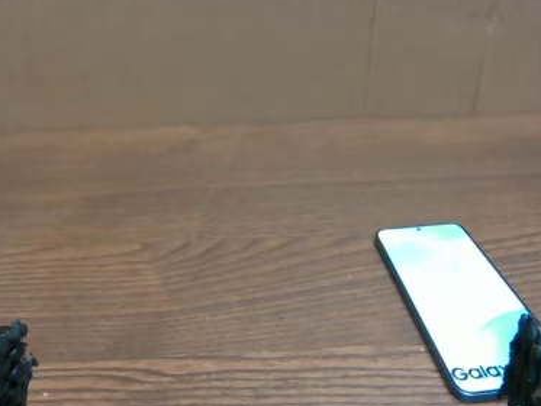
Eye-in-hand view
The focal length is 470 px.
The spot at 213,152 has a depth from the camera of 21.1 in.
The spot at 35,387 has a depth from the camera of 11.1 in.
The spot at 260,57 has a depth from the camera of 22.8 in.
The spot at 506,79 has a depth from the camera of 24.1 in.
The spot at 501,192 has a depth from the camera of 17.9 in.
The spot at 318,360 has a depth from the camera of 11.7 in.
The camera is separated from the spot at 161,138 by 22.6 in.
